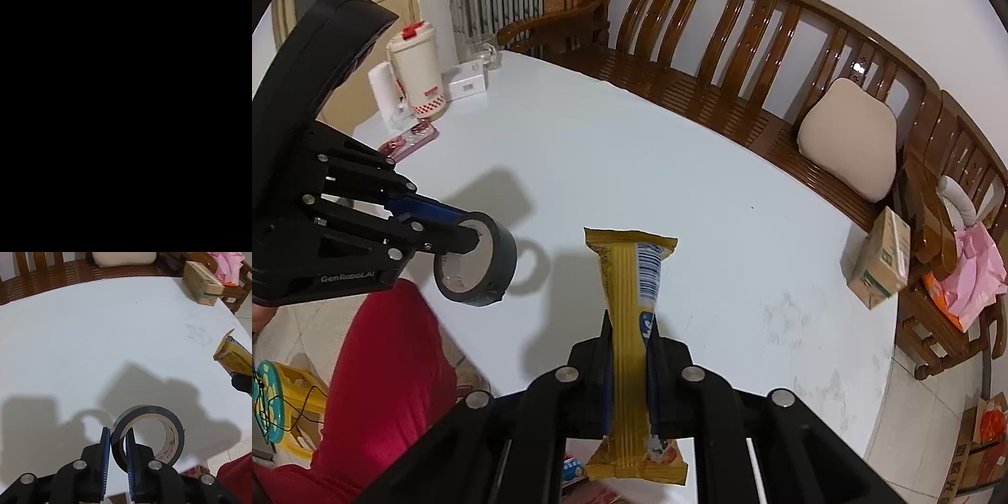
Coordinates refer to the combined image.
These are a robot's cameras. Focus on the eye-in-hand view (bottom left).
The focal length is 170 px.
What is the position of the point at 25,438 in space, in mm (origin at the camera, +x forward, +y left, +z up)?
(212, 151, -89)

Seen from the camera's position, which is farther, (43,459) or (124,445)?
(43,459)

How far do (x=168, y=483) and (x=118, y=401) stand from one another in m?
0.194

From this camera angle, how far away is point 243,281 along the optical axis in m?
0.943

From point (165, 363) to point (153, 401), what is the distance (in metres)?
0.077

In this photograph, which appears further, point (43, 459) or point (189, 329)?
point (189, 329)

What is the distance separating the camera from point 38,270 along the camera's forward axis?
33.94 inches

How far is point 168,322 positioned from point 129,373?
157 millimetres

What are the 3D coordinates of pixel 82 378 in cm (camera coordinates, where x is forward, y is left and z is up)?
(26.7, 7.0, 0.0)

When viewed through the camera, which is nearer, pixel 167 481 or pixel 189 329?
pixel 167 481

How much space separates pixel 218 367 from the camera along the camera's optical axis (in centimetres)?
30.4

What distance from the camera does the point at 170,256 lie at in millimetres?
796

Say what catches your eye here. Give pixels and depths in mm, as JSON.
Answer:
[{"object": "black tape roll", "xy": [155, 425], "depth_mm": 242}, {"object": "wrapper", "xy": [237, 361], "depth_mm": 111}, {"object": "white table", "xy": [63, 341], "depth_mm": 300}]

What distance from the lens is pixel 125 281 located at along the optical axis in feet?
1.371

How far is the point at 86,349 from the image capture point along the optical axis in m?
0.295

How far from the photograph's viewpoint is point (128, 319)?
13.44 inches

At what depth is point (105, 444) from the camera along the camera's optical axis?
3.76 inches
